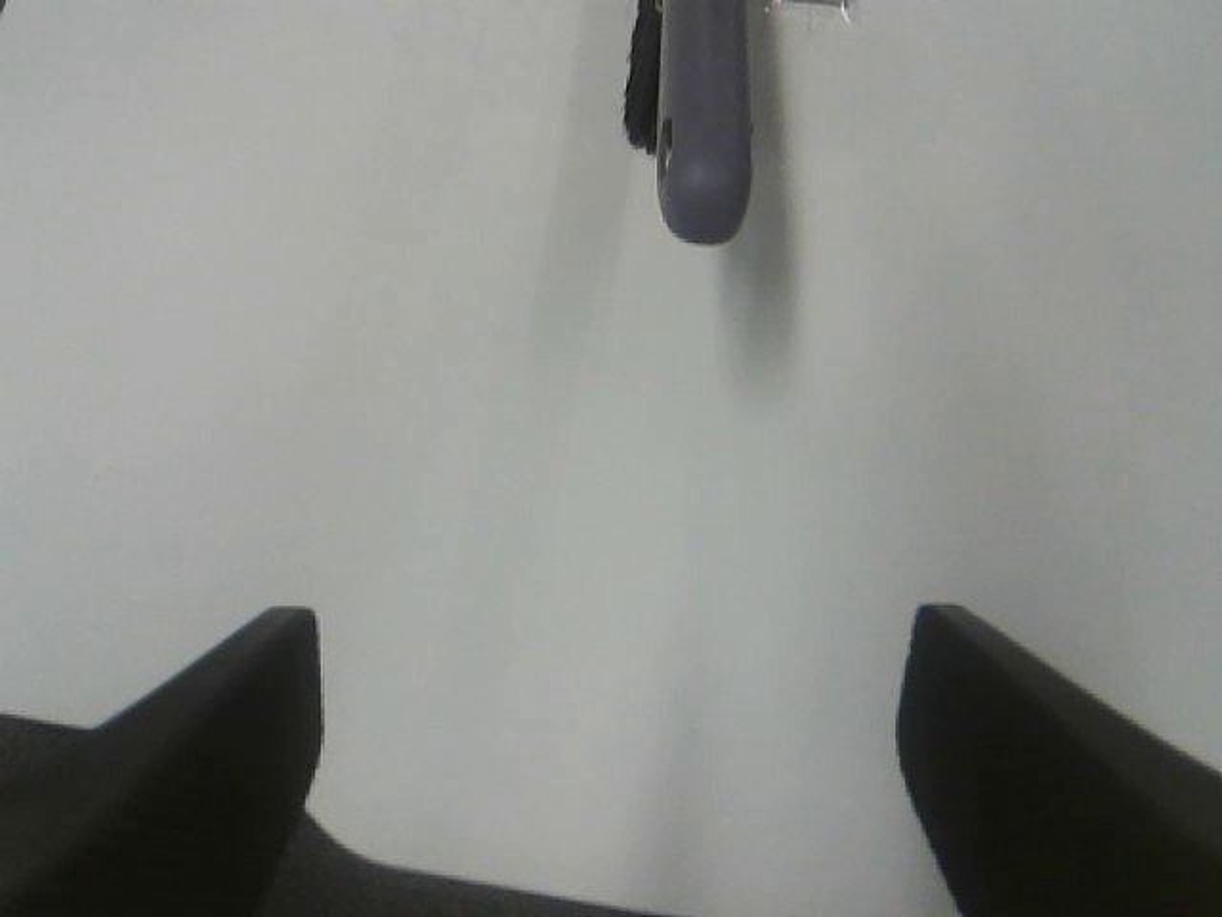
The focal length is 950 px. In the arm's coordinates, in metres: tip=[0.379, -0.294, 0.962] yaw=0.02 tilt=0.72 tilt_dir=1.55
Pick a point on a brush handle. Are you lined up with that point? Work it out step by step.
Brush handle: at (707, 85)
Going straight down, the gripper lands at: (575, 741)
Gap right in the picture: about 0.032 m
Gap up in the picture: about 0.171 m
Picture right, in the arm's axes = (cos(yaw), sin(yaw)) = (cos(0.02), sin(0.02)) = (1.000, 0.020)
Picture up, in the arm's axes = (-sin(yaw), cos(yaw)) = (-0.020, 1.000)
Move = gap right * picture right + gap up * picture up = 0.032 * (1.000, 0.020) + 0.171 * (-0.020, 1.000) = (0.029, 0.172) m
Target = tip + move = (0.379, -0.294) + (0.029, 0.172) = (0.408, -0.122) m
Distance to move = sqrt(0.029^2 + 0.172^2) = 0.174 m
Lined up (within 0.02 m)? 0.174 >= 0.02, so no
